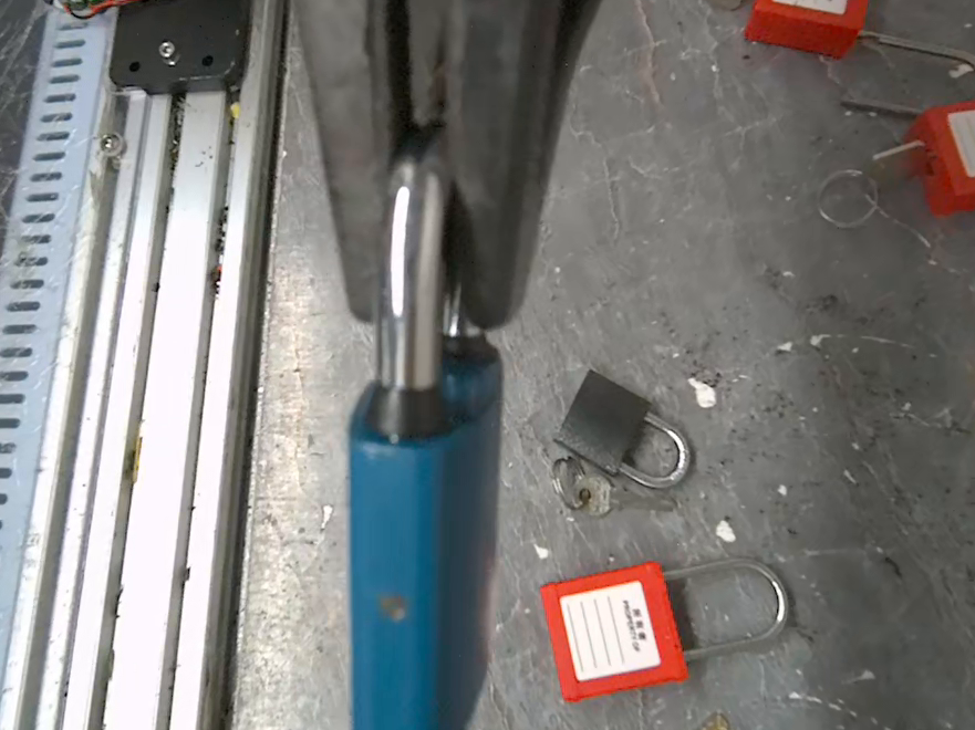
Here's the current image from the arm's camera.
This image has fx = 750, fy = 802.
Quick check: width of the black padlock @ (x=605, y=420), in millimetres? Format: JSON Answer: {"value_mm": 31}
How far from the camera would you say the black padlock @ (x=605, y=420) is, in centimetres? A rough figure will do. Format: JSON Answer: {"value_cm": 30}
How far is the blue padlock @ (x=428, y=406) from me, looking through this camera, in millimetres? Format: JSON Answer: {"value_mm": 72}
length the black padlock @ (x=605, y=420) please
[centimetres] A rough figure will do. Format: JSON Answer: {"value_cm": 5}
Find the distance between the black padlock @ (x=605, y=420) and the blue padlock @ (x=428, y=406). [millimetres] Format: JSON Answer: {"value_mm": 239}
